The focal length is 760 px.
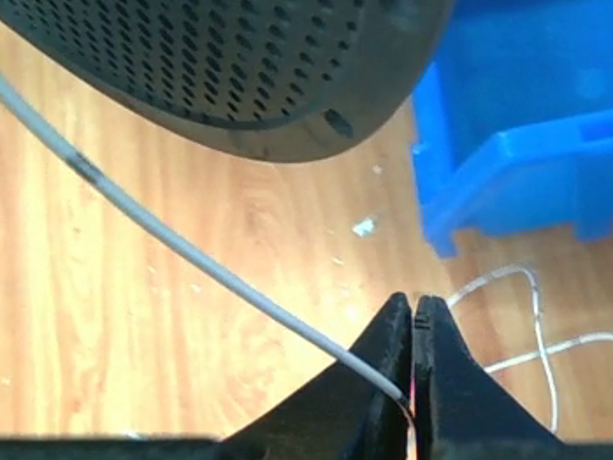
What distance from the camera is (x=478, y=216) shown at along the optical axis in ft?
0.98

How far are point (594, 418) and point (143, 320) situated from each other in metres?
0.21

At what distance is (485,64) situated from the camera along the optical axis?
35.8cm

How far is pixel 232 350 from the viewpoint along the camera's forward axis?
36.1 centimetres

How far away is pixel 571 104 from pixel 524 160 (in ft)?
0.43

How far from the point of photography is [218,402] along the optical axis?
356 mm

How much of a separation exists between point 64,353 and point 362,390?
32.0 cm

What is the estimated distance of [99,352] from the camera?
384 mm

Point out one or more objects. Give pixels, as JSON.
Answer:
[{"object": "cable", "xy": [150, 230]}]

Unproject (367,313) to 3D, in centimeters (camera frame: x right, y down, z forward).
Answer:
(2.9, 3.8, 34.4)

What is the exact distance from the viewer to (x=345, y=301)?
13.75 inches

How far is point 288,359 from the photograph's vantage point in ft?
1.15

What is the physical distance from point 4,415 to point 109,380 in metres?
0.06

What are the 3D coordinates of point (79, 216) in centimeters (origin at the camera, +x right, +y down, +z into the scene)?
(-11.2, -0.7, 41.1)

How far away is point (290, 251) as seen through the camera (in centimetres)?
36.6

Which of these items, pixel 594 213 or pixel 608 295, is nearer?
pixel 594 213

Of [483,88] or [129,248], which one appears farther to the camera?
[129,248]

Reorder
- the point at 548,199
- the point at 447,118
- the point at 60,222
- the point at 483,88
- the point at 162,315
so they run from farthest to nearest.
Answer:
the point at 60,222 → the point at 162,315 → the point at 483,88 → the point at 447,118 → the point at 548,199
